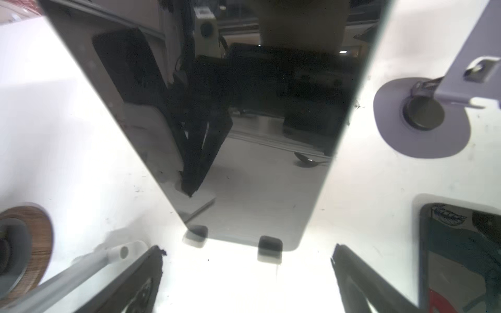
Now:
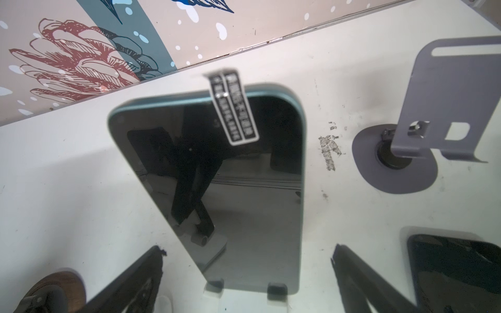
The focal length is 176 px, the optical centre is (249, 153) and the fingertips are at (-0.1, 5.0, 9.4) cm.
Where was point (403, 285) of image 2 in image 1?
[407, 253]
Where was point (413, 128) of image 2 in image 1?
[469, 73]
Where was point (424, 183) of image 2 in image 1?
[452, 149]
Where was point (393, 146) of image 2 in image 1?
[439, 92]
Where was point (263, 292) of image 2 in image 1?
[253, 245]
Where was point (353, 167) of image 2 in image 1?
[371, 124]
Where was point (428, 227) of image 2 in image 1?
[447, 197]
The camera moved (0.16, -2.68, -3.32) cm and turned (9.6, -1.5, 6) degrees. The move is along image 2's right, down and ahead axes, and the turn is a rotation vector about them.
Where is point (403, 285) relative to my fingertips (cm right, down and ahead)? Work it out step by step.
In image 1: (407, 253)
Lens distortion: small
Corrected for the turn = (407, 253) rotated by (-9.6, 1.5, -6) degrees = (447, 279)
Disparity in x = 447 - 403 = 44 px
Pixels from centre = 447 - 249 = 198 px
Depth = (focal length * move right - pixels from centre * move ahead) / disparity = (176 * 0.16 - 198 * (-3.32)) / 44 = (28.16 - (-657.36)) / 44 = 685.52 / 44 = 15.6 cm
Right of the camera: about 13.7 cm
Down from the camera: about 11.0 cm
Offset = (right, down, depth) - fingertips = (13.7, 11.0, 15.6) - (-0.1, 5.0, 9.4) = (13.8, 6.0, 6.2) cm
Is that point where the fingertips would close? no
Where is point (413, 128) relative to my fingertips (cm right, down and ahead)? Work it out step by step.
In image 1: (469, 73)
Lens distortion: small
Corrected for the turn = (469, 73) rotated by (-9.6, 1.5, -6) degrees = (457, 83)
Disparity in y = 83 - 128 = -45 px
Pixels from centre = 83 - 153 = -70 px
Depth = (focal length * move down - pixels from centre * move ahead) / disparity = (176 * (-2.68) - (-70) * (-3.32)) / (-45) = (-471.68 - 232.4) / (-45) = -704.08 / (-45) = 15.6 cm
Right of the camera = (x - centre x) * depth / focal length = (413 - 249) * 15.6 / 176 = 14.5 cm
Down from the camera = (y - centre y) * depth / focal length = (128 - 153) * 15.6 / 176 = -2.2 cm
Offset = (right, down, depth) - fingertips = (14.5, -2.2, 15.6) - (-0.1, 5.0, 9.4) = (14.6, -7.2, 6.2) cm
Is that point where the fingertips would close? no
